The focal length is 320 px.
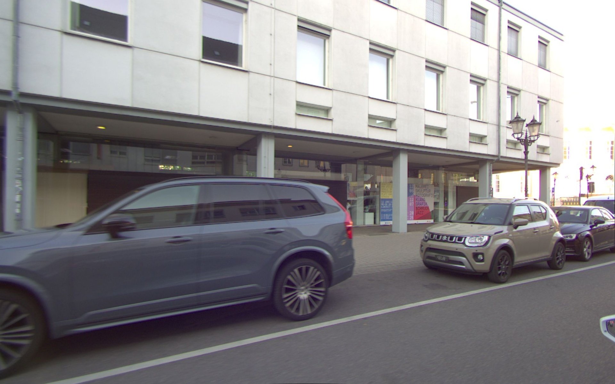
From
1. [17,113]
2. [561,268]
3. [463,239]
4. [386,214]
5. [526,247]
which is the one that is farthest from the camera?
[386,214]

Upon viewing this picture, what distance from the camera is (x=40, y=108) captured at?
26.3ft

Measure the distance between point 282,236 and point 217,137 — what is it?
8.59 m

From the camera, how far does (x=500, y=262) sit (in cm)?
598

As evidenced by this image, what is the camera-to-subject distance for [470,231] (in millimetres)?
5972

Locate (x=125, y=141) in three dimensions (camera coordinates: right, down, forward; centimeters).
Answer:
(-666, -185, 1140)

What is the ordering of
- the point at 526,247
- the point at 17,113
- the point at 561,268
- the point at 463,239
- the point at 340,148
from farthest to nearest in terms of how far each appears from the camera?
the point at 340,148, the point at 17,113, the point at 561,268, the point at 526,247, the point at 463,239

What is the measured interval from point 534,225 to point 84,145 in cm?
1565

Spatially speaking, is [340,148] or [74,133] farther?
[340,148]

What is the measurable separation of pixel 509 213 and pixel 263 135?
7.37m

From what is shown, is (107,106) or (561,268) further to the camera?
(107,106)

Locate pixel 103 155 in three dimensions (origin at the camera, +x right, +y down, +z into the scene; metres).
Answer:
(-7.29, -1.34, 11.16)

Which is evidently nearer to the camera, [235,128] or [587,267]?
[587,267]

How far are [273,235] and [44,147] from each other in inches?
409

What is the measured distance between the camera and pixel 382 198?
1683 cm

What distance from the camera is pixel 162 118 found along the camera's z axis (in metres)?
8.95

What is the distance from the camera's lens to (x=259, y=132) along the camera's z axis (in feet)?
34.7

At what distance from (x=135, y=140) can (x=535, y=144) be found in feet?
70.9

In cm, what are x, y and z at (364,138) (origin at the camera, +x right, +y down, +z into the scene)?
(215, -212, 1241)

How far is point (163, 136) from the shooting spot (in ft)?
36.7

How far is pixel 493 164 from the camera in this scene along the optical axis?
2004 centimetres

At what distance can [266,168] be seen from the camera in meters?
10.7

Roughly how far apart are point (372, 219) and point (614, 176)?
48.7 metres
